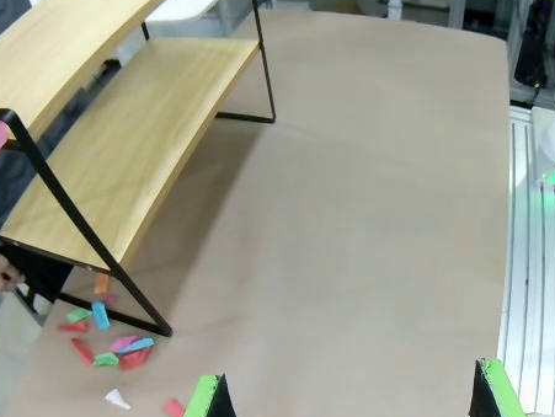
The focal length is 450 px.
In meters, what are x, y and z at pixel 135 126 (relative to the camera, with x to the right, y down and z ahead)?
(-0.181, -0.106, 0.547)

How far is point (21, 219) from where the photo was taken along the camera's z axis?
0.48 m

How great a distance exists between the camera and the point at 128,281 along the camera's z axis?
1.412 feet

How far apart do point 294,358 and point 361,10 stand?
2756 millimetres

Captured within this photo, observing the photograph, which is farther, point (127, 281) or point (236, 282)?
point (236, 282)

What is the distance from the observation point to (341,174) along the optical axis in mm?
664

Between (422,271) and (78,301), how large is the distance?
476 millimetres

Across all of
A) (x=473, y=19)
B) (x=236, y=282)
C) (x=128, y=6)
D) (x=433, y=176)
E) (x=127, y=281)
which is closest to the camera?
(x=128, y=6)

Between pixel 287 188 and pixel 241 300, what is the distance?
0.19m

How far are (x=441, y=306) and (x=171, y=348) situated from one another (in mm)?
338

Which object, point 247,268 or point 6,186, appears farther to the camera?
point 6,186

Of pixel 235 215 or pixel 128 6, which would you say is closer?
pixel 128 6

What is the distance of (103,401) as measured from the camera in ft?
1.62

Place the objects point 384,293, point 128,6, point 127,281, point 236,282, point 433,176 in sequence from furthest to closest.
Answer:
1. point 433,176
2. point 236,282
3. point 384,293
4. point 127,281
5. point 128,6

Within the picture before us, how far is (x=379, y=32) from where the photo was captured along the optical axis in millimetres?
910

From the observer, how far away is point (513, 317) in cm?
63.0

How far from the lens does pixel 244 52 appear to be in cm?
61.7

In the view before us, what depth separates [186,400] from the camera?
483 millimetres

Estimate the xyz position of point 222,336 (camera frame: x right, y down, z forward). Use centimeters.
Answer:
(-6.9, 15.5, 52.9)

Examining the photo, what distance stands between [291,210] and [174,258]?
0.18m

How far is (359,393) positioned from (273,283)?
178 mm

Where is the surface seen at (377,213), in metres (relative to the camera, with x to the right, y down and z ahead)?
(0.138, 0.006, 0.611)

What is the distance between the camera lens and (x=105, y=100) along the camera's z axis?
594mm
